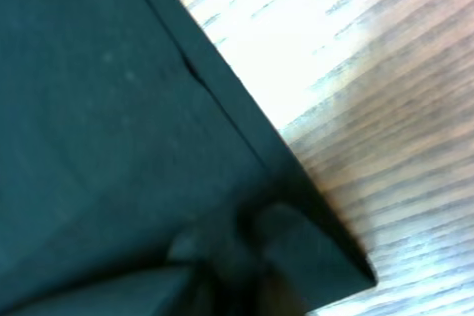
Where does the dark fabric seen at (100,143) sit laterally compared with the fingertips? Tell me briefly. I'd say 3.1 inches to the left.
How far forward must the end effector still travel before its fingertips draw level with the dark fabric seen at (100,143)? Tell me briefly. 4.0 inches more.
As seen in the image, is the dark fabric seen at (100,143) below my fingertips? No.
